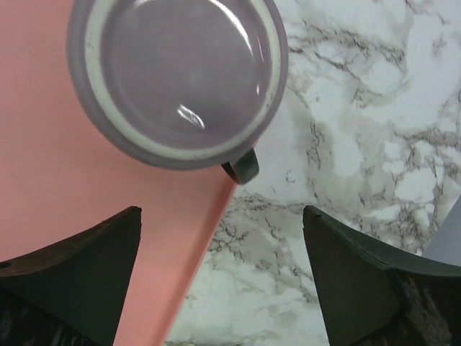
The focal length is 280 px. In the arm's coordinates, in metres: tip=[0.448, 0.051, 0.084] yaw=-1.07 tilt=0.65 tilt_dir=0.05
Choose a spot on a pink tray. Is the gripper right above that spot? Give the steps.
Pink tray: pixel (66, 180)
Where the gripper would land: (196, 177)
Offset right in the image ~ -0.085 m
Offset up in the image ~ 0.008 m
Image right, in the arm's axes = (cos(yaw), sin(yaw)) = (cos(-1.07), sin(-1.07)) = (0.480, -0.877)
Image up, in the arm's axes = (-sin(yaw), cos(yaw)) = (0.877, 0.480)
Move = offset right * image right + offset up * image up = -0.085 * (0.480, -0.877) + 0.008 * (0.877, 0.480) = (-0.034, 0.078) m
Goal = tip + move = (0.448, 0.051) + (-0.034, 0.078) = (0.414, 0.129) m
Length of the move = sqrt((-0.034)**2 + 0.078**2) = 0.085 m
Lined up (within 0.02 m)? 0.085 >= 0.02, so no
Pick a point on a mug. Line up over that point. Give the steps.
Mug: pixel (180, 79)
Where the gripper would land: (196, 177)
Offset right in the image ~ -0.021 m
Offset up in the image ~ 0.066 m
Image right, in the arm's axes = (cos(yaw), sin(yaw)) = (cos(-1.07), sin(-1.07)) = (0.480, -0.877)
Image up, in the arm's axes = (-sin(yaw), cos(yaw)) = (0.877, 0.480)
Move = offset right * image right + offset up * image up = -0.021 * (0.480, -0.877) + 0.066 * (0.877, 0.480) = (0.048, 0.050) m
Goal = tip + move = (0.448, 0.051) + (0.048, 0.050) = (0.496, 0.101) m
Length of the move = sqrt(0.048**2 + 0.050**2) = 0.069 m
Lined up already (within 0.02 m)? 0.069 >= 0.02, so no
